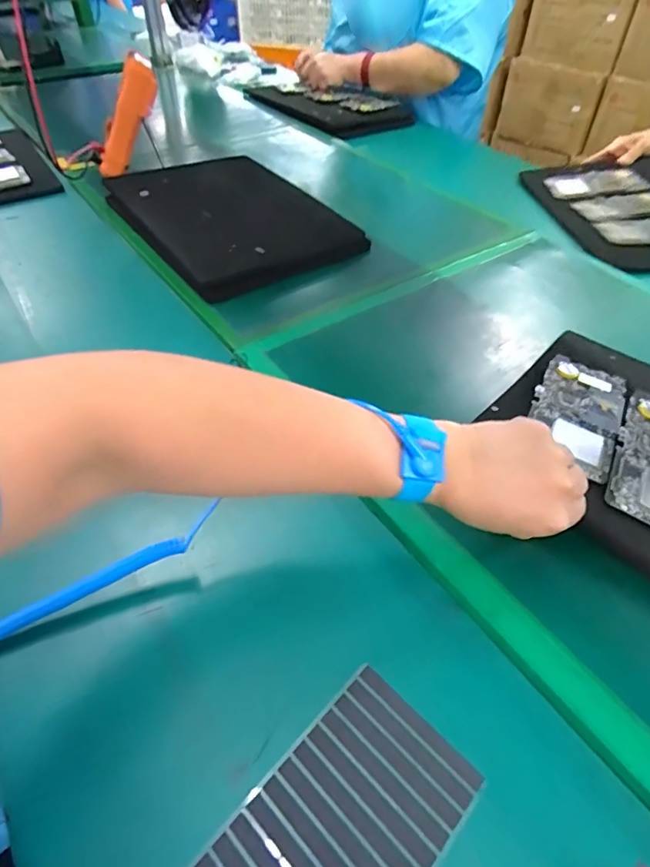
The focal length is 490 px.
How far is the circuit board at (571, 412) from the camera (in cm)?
44.3
